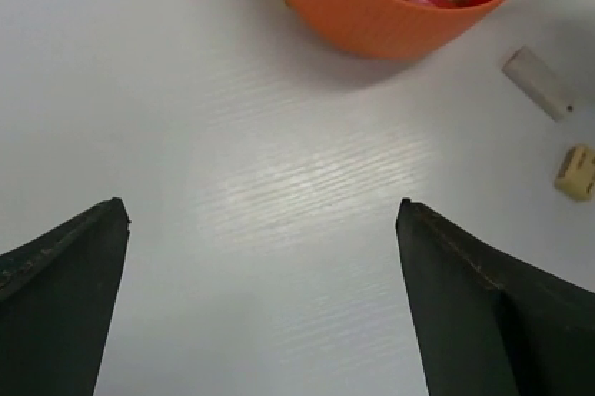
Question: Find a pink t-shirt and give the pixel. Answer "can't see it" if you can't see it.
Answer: can't see it

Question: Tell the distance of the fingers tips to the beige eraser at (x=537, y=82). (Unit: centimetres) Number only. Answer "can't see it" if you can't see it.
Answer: 30.1

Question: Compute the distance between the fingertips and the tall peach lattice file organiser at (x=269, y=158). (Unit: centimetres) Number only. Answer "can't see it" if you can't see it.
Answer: can't see it

